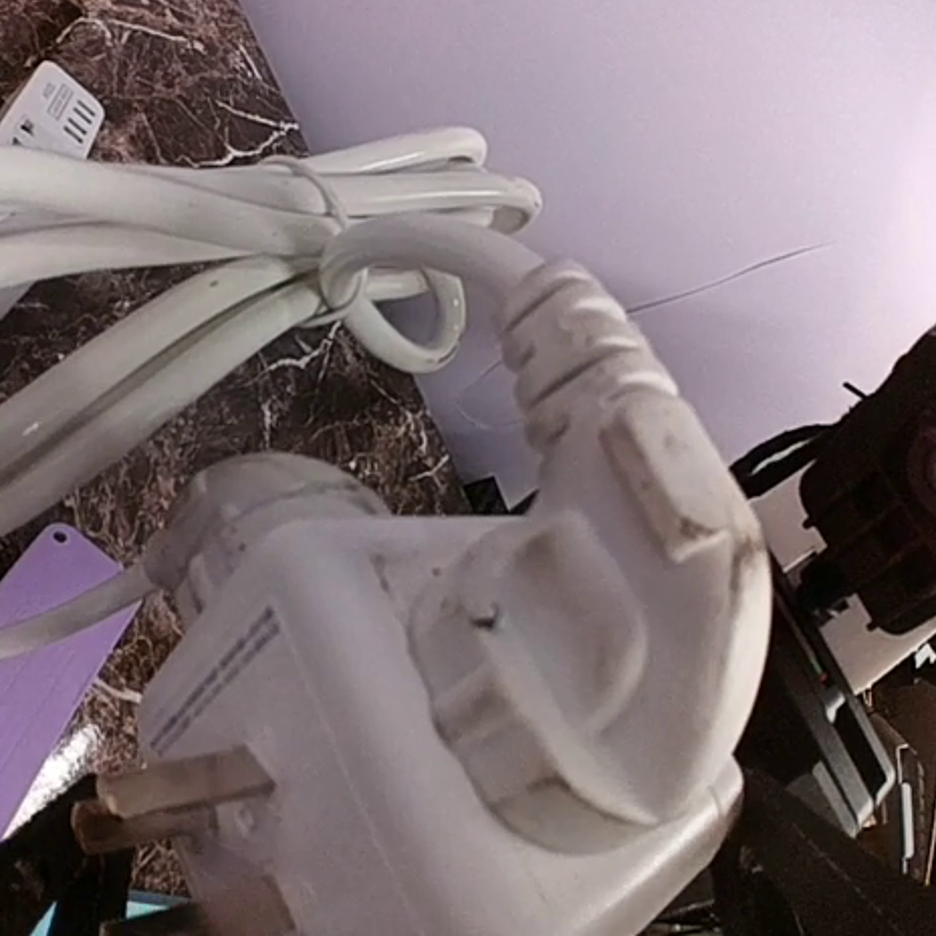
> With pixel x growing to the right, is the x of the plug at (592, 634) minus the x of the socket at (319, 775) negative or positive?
positive
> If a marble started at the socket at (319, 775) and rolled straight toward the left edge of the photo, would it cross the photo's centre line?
no
